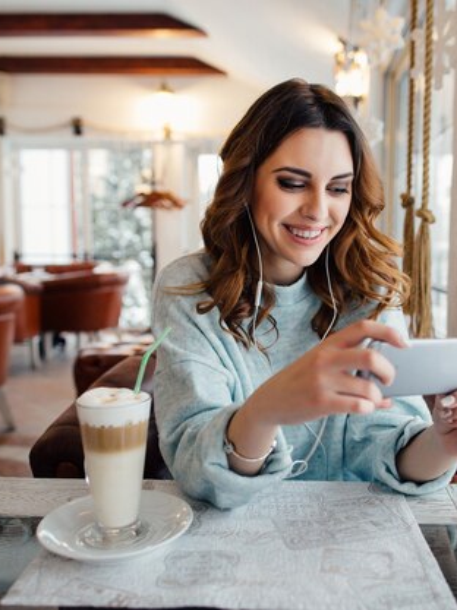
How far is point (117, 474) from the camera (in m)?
0.73
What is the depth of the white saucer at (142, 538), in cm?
75.7
